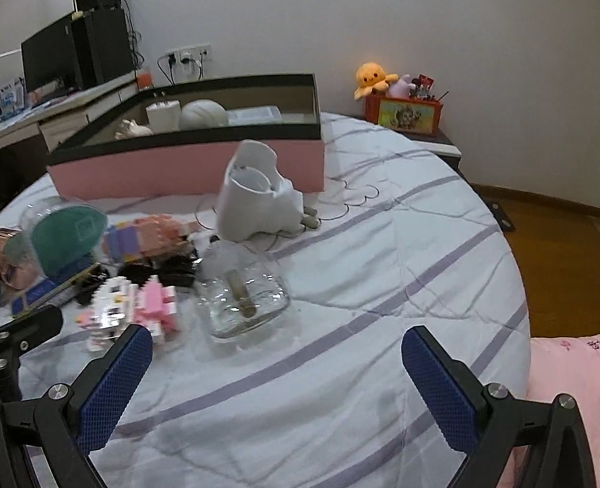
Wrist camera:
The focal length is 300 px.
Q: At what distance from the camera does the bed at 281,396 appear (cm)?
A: 11.5
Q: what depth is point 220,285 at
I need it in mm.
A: 153
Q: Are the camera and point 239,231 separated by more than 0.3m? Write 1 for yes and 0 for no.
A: 0
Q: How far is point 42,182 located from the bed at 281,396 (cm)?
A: 40.0
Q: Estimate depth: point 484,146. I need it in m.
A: 1.368
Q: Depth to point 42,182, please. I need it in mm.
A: 281
